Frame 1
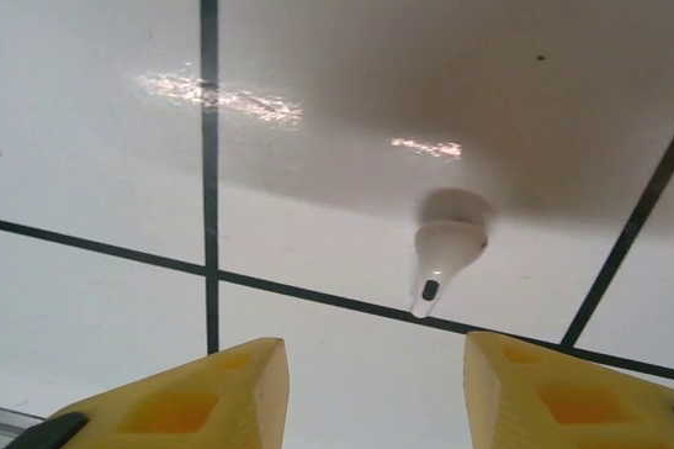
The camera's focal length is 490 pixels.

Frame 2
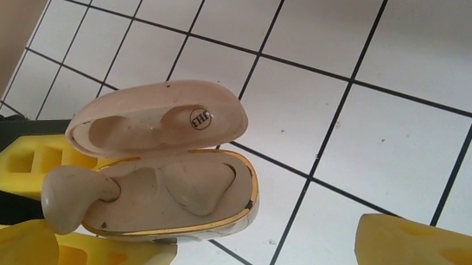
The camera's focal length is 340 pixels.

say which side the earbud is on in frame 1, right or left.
right
